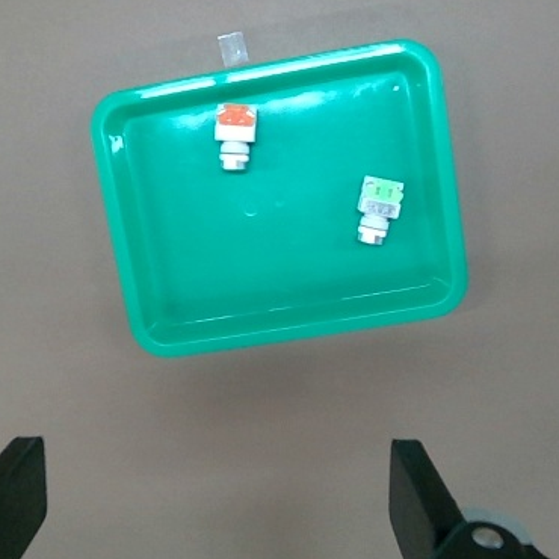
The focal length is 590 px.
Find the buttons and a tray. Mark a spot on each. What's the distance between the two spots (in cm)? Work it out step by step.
Buttons: at (239, 135), depth ≈ 54.5 cm
Tray: at (283, 272), depth ≈ 59.3 cm
Gap across the image ≈ 13.8 cm
Depth gap = 59.3 - 54.5 = 4.8 cm
Straight-line distance = sqrt(gap across the image^2 + depth gap^2) = sqrt(13.8^2 + 4.8^2) = 14.6 cm
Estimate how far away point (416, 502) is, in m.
0.123
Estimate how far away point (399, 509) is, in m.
0.140
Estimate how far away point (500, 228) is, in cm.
57.8
